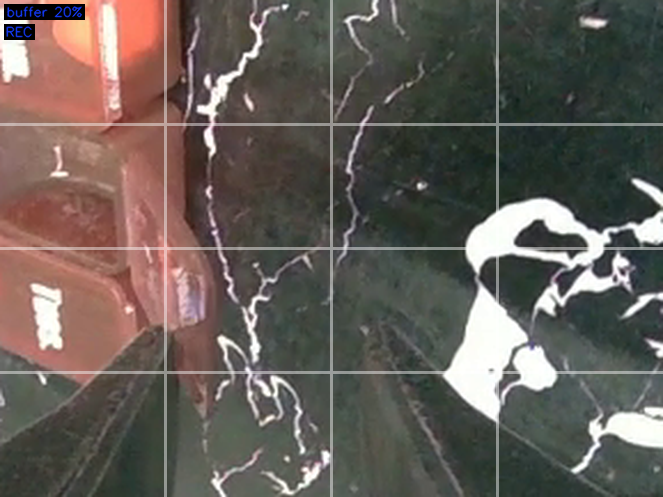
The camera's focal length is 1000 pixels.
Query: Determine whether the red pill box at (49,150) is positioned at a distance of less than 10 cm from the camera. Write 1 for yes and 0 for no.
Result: 0
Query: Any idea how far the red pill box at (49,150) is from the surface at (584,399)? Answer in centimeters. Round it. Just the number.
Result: 10
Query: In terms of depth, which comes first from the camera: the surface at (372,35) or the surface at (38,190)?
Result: surface at (372,35)
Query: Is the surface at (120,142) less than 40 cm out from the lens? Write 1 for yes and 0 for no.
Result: 1
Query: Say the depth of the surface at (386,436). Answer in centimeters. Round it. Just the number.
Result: 13
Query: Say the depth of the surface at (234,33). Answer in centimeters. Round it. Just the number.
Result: 16
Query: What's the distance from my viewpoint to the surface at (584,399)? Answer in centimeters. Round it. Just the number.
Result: 17
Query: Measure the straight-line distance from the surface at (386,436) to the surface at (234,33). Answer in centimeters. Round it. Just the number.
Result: 7
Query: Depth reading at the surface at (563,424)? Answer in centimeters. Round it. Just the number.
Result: 17
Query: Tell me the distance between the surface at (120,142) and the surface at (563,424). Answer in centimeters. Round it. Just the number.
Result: 9
